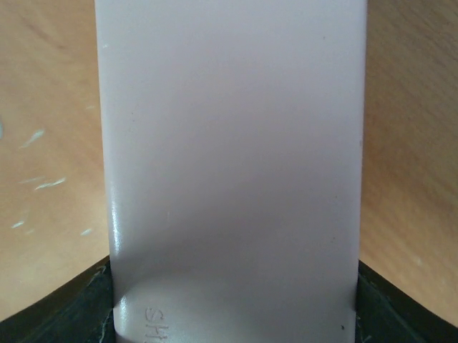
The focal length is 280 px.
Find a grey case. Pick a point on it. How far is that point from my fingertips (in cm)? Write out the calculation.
Where the fingertips would meet: at (233, 265), depth ≈ 9.6 cm
Grey case: at (231, 99), depth ≈ 7.0 cm
Forward = object depth - fingertip depth = 7.0 - 9.6 = -2.6 cm
Right of the fingertips ≈ -0.1 cm
Down from the fingertips ≈ -5.0 cm
Straight-line distance = sqrt(forward^2 + right^2 + down^2) = sqrt((-2.6)^2 + (-0.1)^2 + (-5.0)^2) = 5.6 cm
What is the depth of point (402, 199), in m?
0.129
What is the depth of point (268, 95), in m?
0.070
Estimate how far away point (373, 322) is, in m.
0.072
